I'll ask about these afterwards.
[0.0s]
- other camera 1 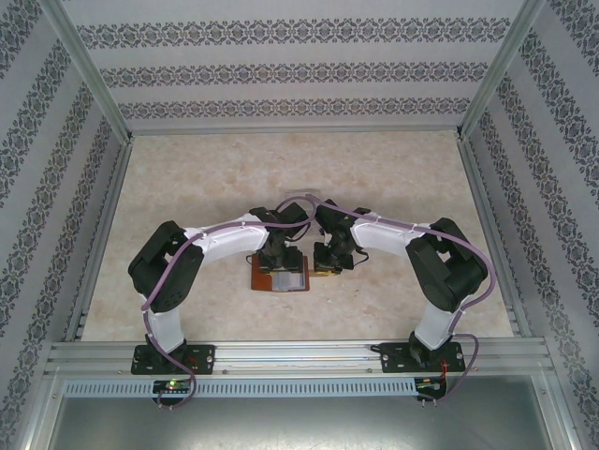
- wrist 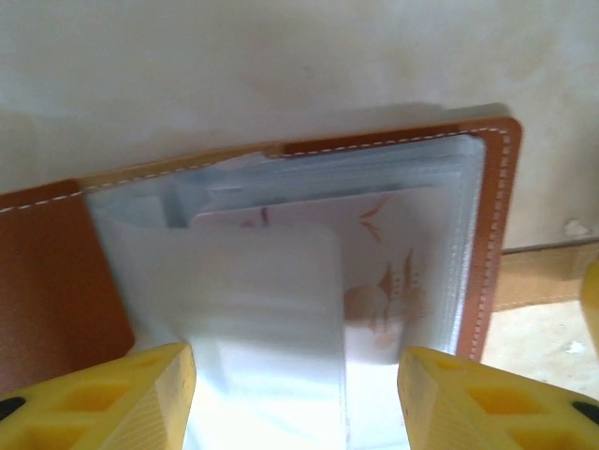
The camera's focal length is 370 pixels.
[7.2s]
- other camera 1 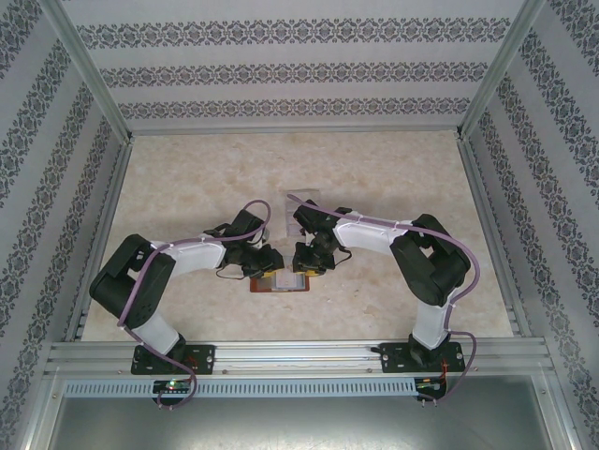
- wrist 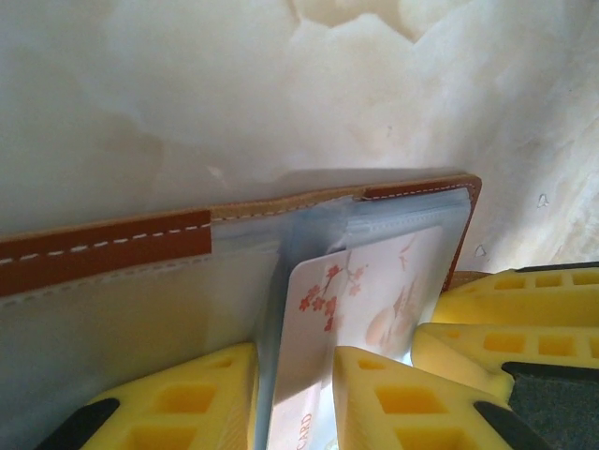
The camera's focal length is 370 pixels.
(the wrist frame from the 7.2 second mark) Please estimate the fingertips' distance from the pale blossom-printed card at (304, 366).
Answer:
0.006 meters.
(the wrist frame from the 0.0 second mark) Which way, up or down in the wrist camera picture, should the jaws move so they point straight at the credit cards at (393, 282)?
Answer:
Up.
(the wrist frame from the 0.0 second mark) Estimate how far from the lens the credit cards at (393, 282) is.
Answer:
0.094 meters.
